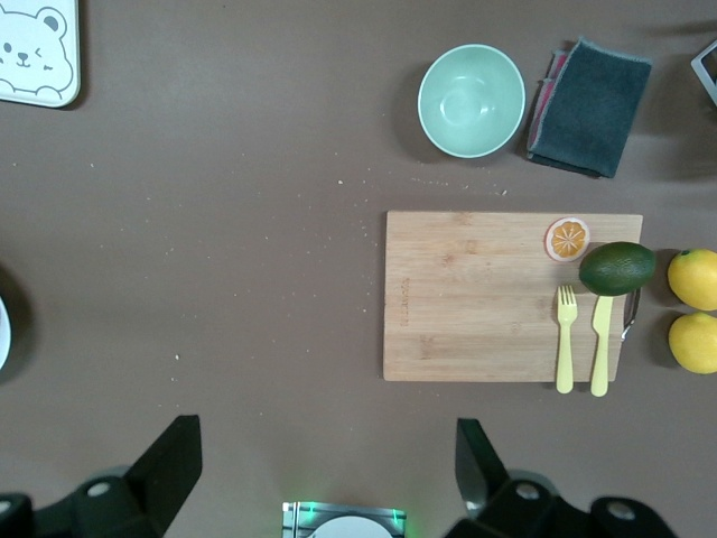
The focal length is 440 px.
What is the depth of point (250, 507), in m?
0.677
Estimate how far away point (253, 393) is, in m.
0.629
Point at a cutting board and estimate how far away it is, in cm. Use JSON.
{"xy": [474, 280], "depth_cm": 57.0}
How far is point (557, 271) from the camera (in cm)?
56.6
